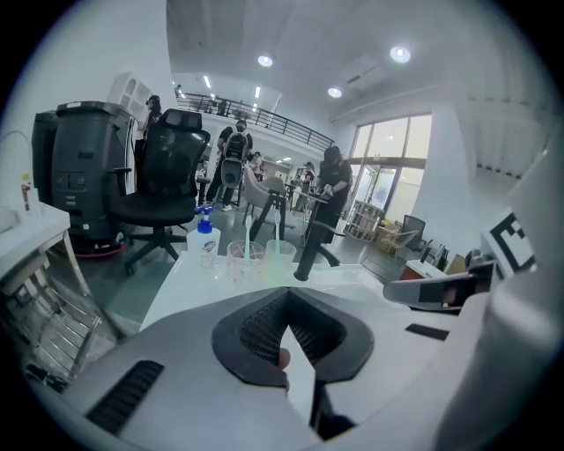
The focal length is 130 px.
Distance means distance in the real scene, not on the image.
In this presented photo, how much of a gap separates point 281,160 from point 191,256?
6301mm

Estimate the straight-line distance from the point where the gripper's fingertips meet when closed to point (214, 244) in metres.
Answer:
0.224

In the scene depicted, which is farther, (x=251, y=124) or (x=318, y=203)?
(x=251, y=124)

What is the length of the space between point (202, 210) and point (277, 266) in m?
0.205

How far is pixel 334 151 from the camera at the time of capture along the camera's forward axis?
1492 millimetres

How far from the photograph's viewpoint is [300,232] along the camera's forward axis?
2230 mm

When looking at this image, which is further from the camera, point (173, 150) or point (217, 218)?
point (217, 218)

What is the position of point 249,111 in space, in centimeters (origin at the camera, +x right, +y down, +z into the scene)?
(-150.2, -481.3, 458.0)

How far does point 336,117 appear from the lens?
508.8 centimetres

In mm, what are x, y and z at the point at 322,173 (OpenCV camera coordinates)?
(504, -666, 1673)

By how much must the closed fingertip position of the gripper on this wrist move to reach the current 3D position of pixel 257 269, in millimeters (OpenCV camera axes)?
(-71, 54, 186)

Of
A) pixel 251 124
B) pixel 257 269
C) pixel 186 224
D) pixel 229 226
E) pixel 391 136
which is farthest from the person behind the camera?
pixel 251 124

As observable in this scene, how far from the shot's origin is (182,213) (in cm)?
63.0

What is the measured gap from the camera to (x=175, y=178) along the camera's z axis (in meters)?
0.819

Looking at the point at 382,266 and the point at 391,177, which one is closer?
the point at 382,266

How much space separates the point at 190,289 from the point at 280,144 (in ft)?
20.168

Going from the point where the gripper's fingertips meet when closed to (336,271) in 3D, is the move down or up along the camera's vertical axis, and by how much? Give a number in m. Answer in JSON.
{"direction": "down", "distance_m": 0.125}

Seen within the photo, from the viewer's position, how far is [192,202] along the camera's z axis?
0.822m

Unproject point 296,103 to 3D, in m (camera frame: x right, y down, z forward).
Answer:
(0.506, -5.339, 4.682)

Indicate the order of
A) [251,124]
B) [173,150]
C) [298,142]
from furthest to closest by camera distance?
[298,142], [251,124], [173,150]

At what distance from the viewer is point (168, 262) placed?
0.770 meters

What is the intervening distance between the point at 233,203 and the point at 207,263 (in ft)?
8.487

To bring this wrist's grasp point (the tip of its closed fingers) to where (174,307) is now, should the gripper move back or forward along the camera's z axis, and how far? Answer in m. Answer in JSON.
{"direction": "forward", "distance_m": 0.063}

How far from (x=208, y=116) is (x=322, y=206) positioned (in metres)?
5.727

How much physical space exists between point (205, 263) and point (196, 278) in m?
0.044

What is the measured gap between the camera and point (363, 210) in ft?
9.522

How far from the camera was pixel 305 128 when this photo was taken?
519.9 centimetres
